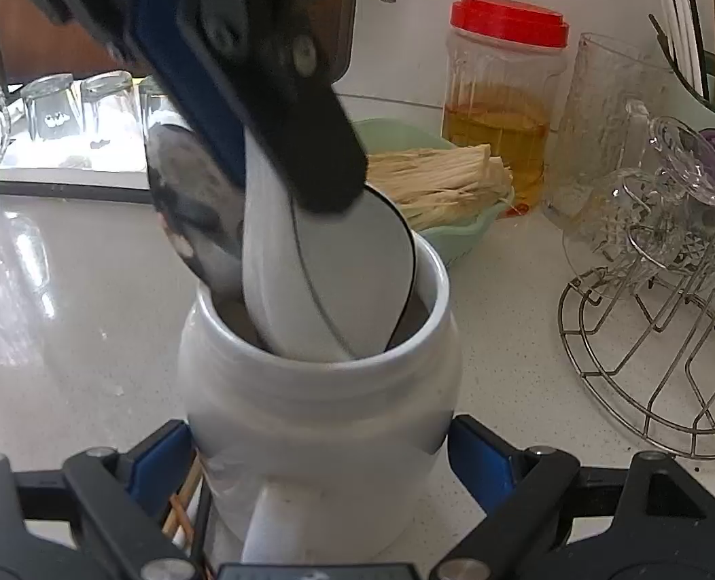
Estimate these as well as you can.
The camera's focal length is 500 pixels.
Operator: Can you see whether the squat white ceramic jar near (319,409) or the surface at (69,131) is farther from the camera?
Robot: The surface at (69,131).
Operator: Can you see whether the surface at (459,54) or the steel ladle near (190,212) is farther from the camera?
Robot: The surface at (459,54).
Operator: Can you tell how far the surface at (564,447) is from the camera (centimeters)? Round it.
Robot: 24 centimeters.
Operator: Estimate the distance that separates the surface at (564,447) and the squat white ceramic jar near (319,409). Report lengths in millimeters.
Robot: 189 millimeters.
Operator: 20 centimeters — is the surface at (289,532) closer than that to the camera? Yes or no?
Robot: Yes.
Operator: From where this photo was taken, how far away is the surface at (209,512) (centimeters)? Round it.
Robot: 19 centimeters.
